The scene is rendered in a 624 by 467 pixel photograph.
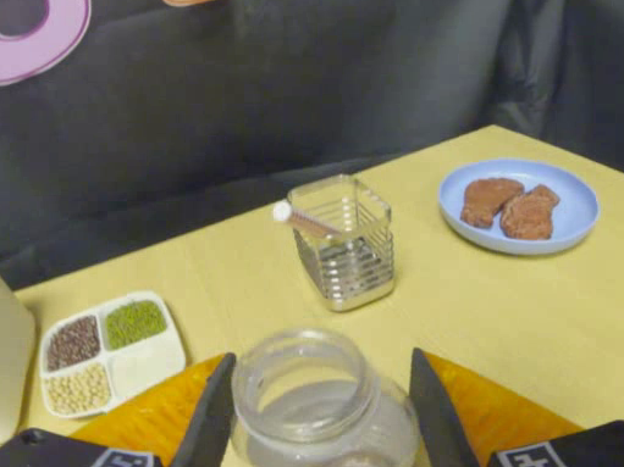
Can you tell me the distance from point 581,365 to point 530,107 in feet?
2.73

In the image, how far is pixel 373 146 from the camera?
28.13 inches

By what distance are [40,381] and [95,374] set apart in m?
0.07

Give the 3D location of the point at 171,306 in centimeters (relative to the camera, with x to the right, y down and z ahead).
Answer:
(-14.8, 9.0, 39.9)

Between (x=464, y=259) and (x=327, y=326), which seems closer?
(x=327, y=326)

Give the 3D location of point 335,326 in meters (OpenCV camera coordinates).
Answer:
(0.021, 0.099, 0.362)

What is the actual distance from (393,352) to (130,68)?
1.717 feet

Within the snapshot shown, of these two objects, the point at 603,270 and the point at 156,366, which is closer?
the point at 156,366

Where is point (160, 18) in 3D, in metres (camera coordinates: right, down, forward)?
(-0.218, -0.338, 0.455)

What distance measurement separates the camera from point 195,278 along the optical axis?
43.4 centimetres

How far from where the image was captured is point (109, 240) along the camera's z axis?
59.7 centimetres

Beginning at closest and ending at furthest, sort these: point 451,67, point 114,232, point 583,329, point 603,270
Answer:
point 583,329, point 603,270, point 114,232, point 451,67

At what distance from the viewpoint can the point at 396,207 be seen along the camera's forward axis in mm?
527

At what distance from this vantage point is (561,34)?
781 millimetres

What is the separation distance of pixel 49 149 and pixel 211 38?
30.3 centimetres

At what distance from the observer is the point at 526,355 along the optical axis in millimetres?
300

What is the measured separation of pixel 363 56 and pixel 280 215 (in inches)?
17.55

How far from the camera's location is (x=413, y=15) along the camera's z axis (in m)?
0.60

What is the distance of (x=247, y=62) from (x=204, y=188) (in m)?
0.24

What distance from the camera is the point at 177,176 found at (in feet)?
1.95

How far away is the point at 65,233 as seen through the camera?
1.834 feet

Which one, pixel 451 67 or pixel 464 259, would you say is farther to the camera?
pixel 451 67

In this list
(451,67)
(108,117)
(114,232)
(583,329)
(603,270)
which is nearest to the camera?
(583,329)
